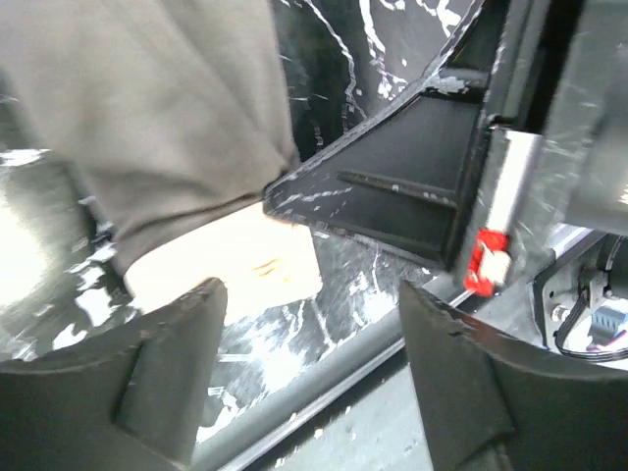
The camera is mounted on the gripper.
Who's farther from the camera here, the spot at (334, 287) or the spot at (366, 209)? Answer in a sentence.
The spot at (334, 287) is farther.

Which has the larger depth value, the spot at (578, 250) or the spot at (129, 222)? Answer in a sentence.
The spot at (578, 250) is more distant.

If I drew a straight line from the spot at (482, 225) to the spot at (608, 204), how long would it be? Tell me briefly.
~1.5 inches

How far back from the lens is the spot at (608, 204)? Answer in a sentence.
I'd say 4.4 inches.

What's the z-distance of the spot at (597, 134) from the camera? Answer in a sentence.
I'd estimate 4.1 inches.

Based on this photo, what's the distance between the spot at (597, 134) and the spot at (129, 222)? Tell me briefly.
Looks like 6.0 inches.

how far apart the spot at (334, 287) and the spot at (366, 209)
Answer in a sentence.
I'd say 2.8 inches.

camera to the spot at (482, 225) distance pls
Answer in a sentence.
I'd estimate 4.4 inches.

